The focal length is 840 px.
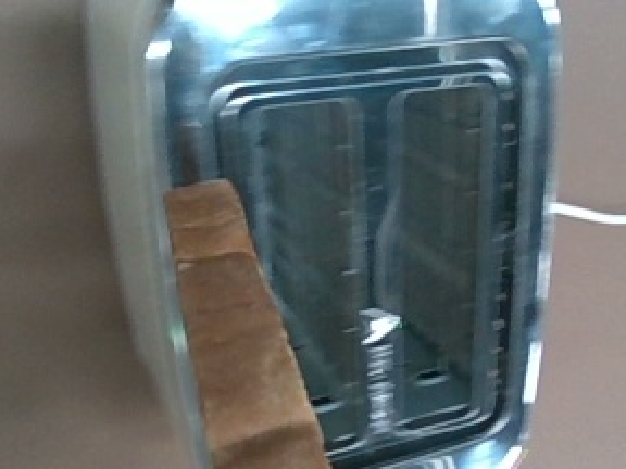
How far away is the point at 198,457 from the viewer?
0.32 meters

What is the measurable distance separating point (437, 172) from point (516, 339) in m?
0.08

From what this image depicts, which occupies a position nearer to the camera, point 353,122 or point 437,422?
point 353,122

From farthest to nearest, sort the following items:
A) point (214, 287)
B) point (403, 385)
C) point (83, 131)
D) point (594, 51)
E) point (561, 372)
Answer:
point (561, 372) → point (594, 51) → point (83, 131) → point (403, 385) → point (214, 287)

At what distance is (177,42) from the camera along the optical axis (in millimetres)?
267

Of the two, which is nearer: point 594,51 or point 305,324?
point 305,324

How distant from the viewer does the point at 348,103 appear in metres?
0.29

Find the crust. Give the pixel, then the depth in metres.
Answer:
(255,422), 0.145 metres

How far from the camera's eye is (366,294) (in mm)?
317

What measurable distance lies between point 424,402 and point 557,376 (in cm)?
28.2

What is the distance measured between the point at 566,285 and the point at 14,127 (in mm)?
372

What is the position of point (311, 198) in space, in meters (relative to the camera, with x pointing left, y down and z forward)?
(0.000, -0.012, 0.299)

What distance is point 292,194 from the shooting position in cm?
29.6

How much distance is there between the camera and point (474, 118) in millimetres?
320

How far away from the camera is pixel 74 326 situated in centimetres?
47.1

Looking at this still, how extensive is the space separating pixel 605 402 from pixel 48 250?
427 millimetres

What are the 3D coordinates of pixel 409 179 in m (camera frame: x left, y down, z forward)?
(-0.041, -0.023, 0.361)

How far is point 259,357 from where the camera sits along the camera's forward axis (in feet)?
0.50
